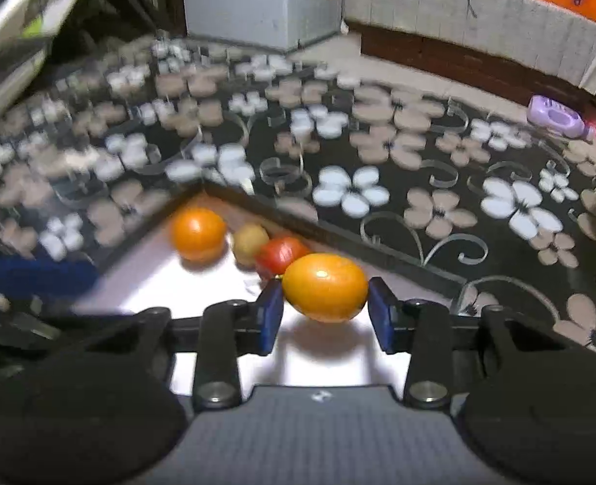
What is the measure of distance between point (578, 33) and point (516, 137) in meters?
1.256

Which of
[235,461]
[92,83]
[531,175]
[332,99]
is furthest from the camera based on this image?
[92,83]

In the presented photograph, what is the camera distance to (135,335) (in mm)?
80

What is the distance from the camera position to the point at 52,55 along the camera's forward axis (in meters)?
0.815

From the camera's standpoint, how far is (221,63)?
46.2 cm

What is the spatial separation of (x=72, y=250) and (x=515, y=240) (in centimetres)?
33.3

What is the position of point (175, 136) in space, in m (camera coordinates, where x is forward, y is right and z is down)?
(0.336, -0.124, -0.103)

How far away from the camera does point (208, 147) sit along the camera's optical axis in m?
0.320

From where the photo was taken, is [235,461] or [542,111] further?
[542,111]

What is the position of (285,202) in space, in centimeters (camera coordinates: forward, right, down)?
(26.9, -0.9, -3.0)

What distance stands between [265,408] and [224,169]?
26.2 cm

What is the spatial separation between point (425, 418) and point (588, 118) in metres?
1.826

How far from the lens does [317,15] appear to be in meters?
1.674

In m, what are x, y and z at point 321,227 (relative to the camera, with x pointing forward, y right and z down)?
(0.194, 0.013, -0.008)

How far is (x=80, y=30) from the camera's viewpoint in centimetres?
86.0

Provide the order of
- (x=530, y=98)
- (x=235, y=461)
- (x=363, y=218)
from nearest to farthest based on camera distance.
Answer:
1. (x=235, y=461)
2. (x=363, y=218)
3. (x=530, y=98)

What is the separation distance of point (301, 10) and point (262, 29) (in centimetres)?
22.5

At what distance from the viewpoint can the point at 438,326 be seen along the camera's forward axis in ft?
0.264

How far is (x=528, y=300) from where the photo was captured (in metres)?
0.200

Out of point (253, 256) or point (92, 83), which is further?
point (92, 83)

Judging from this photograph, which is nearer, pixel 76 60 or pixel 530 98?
pixel 76 60

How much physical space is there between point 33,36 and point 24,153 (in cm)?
70.7

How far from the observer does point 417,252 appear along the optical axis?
9.17 inches
